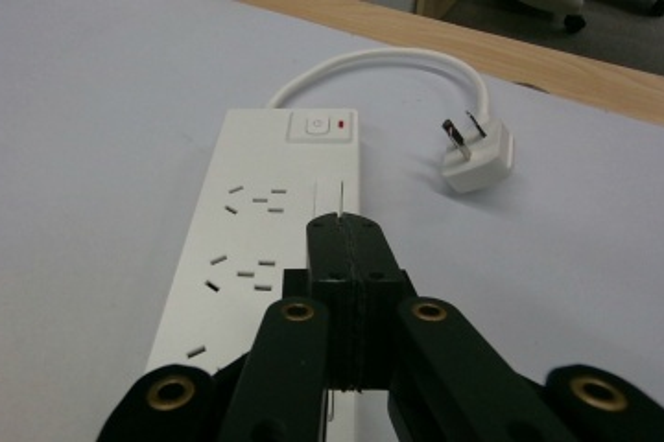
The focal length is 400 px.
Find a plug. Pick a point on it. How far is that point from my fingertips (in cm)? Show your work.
Where the fingertips would meet: at (337, 244), depth ≈ 11.2 cm
Plug: at (478, 155), depth ≈ 21.5 cm
Forward = object depth − fingertip depth = 21.5 − 11.2 = 10.3 cm
Right of the fingertips ≈ 8.4 cm
Down from the fingertips ≈ -4.1 cm
Distance = √(forward² + right² + down²) = √(10.3² + 8.4² + (-4.1)²) = 13.9 cm
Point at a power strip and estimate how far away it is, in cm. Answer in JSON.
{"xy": [283, 179], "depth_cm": 21.7}
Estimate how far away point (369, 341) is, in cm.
7.8
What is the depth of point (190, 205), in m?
0.242
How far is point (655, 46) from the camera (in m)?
1.342
